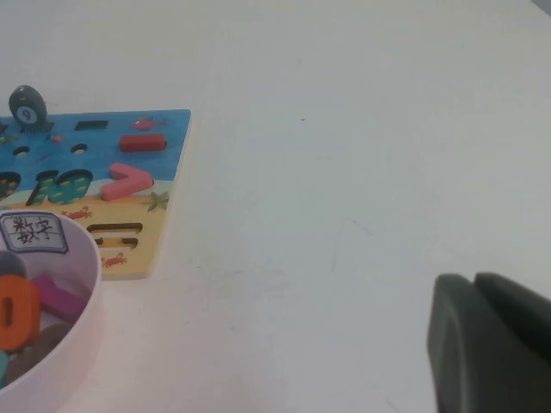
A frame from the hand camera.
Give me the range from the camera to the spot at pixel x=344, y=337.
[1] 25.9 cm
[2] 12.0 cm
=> [1]
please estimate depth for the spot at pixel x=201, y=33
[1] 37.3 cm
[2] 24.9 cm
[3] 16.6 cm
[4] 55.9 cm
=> [4]
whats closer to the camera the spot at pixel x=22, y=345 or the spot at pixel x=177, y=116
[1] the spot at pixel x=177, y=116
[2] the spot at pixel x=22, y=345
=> [2]
